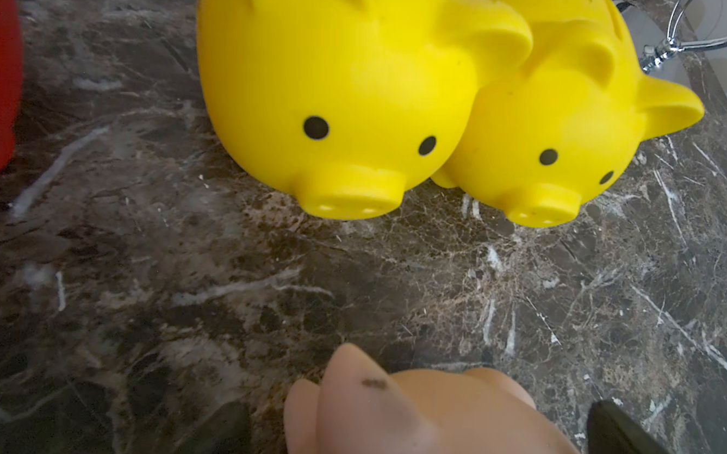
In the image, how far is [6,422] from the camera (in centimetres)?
12.7

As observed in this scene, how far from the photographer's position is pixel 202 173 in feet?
0.55

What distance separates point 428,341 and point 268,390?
7.5 cm

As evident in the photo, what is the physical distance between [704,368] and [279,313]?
12.84 inches

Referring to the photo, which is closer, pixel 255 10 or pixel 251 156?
pixel 255 10

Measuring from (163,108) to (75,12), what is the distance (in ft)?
0.16

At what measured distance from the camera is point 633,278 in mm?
255

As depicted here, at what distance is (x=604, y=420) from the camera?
8.1 centimetres

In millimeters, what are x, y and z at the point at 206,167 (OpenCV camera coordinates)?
(-66, -24, 168)

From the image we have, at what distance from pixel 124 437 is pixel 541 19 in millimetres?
204

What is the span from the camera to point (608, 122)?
0.14 m

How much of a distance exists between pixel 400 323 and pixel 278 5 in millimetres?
134

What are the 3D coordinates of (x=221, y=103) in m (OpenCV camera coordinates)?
(-0.042, -0.036, 0.118)

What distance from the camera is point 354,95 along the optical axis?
0.335ft

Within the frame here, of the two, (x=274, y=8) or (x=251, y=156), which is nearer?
(x=274, y=8)

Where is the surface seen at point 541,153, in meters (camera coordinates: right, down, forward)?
(0.074, -0.028, 0.141)

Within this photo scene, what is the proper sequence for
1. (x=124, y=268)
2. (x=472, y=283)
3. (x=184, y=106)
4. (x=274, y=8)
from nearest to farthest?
(x=274, y=8) → (x=124, y=268) → (x=184, y=106) → (x=472, y=283)

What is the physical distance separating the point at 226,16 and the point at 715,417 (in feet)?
1.26

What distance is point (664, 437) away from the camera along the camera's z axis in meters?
0.22

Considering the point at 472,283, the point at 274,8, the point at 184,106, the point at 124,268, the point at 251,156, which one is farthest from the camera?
the point at 472,283

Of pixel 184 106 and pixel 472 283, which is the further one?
pixel 472 283

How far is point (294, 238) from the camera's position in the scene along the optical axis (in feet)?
0.56

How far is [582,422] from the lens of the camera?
0.20m
